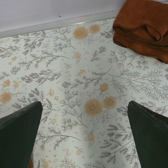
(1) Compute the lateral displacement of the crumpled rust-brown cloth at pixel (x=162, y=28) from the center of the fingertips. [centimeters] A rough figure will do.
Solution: 17 cm to the right, more or less.
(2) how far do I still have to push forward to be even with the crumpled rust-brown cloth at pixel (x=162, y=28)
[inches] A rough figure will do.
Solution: 9 in forward.
